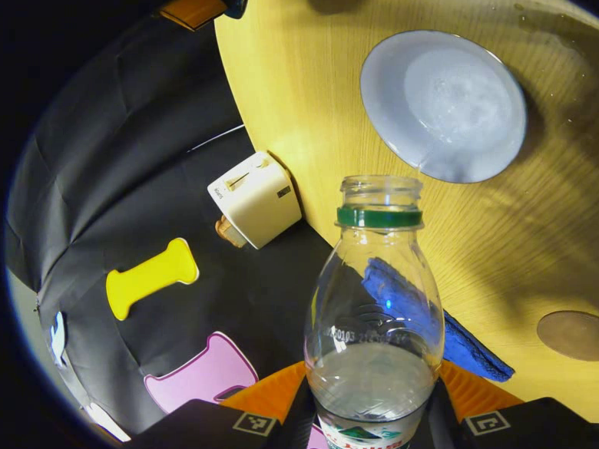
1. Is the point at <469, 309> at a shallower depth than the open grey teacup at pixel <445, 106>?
No
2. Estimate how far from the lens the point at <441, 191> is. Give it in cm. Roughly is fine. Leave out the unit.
19
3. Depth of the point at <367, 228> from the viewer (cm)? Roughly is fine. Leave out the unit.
8
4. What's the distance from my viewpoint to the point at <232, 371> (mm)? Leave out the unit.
395
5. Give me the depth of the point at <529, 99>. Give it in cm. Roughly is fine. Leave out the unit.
7
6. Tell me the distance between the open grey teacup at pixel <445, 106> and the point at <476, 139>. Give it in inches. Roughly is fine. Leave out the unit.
1
